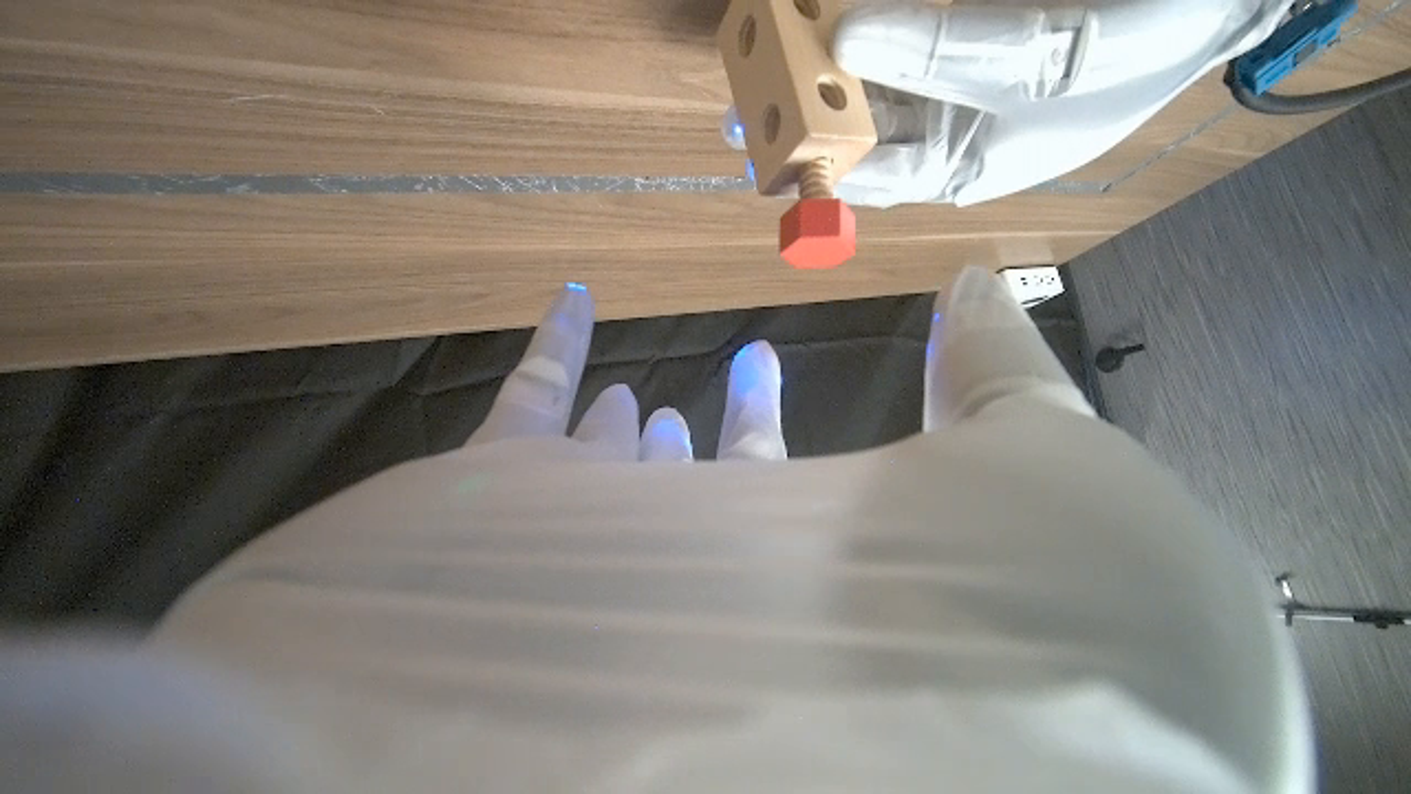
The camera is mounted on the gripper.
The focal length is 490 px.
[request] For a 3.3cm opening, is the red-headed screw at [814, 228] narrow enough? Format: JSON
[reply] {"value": true}
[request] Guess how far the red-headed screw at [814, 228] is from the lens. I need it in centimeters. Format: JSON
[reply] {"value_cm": 16.0}
